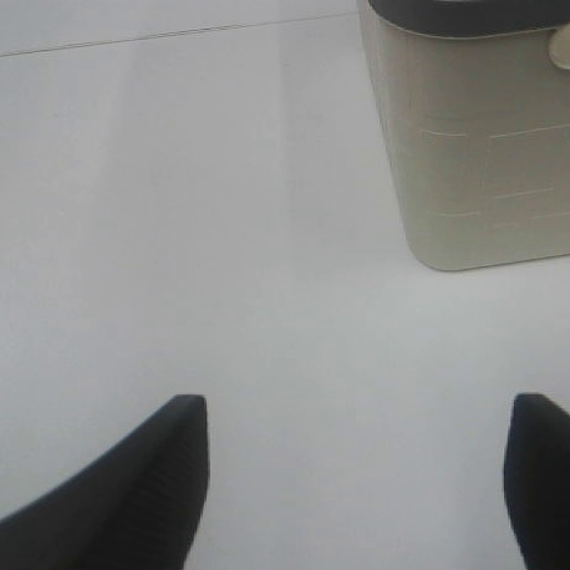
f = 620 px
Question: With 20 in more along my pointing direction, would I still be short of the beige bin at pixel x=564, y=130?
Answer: No

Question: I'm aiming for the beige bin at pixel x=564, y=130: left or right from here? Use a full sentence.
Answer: To reach the beige bin at pixel x=564, y=130, the hand has to go right.

